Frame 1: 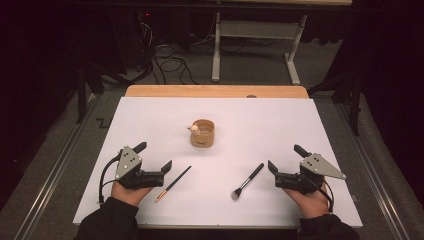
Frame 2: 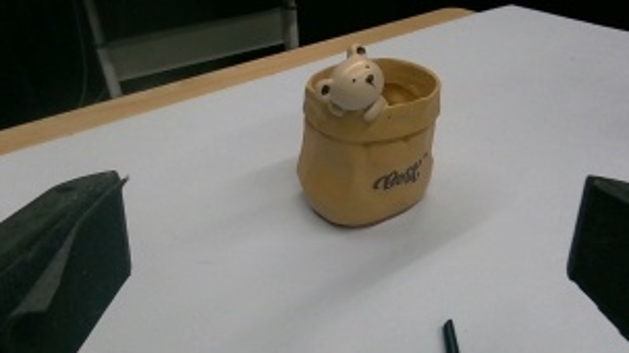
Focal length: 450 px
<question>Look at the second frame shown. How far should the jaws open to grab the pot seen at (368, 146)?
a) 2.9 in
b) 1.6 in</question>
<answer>a)</answer>
